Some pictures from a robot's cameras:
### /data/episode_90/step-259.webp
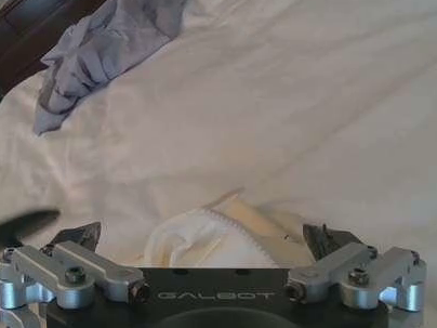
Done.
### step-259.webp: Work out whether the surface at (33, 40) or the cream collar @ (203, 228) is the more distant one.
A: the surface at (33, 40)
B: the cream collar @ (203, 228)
A

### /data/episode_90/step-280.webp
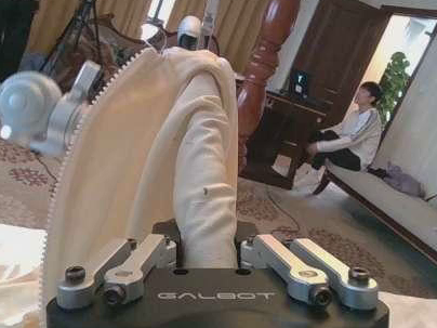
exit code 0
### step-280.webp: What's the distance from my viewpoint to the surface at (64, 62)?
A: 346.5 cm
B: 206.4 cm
A

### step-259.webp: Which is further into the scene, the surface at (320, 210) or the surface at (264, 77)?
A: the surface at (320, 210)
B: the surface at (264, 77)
B

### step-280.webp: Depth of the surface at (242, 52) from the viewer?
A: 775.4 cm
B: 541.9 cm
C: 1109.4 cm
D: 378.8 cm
B

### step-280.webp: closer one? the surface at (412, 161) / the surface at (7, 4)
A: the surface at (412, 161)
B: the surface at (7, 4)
B

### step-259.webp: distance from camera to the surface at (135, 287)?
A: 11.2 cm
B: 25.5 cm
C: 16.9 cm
A

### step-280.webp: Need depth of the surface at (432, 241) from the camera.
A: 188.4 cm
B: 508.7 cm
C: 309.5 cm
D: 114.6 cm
C

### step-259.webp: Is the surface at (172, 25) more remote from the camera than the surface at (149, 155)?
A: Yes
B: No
A

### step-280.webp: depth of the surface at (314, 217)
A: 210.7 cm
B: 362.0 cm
B

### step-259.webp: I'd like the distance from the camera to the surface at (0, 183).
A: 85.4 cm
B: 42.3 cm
A

